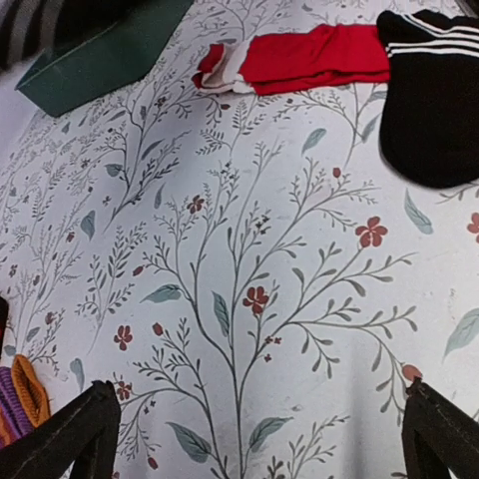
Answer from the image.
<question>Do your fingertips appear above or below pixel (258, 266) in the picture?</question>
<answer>Below</answer>
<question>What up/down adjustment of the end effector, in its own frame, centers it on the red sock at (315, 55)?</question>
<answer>Up 11.3 cm</answer>
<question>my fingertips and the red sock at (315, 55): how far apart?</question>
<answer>26.3 cm</answer>
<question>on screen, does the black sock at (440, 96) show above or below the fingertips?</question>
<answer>Above</answer>
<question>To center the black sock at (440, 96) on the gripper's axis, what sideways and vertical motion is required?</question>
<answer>Right 12.0 cm, up 8.8 cm</answer>
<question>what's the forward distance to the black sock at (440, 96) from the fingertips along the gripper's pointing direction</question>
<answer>15.0 cm</answer>
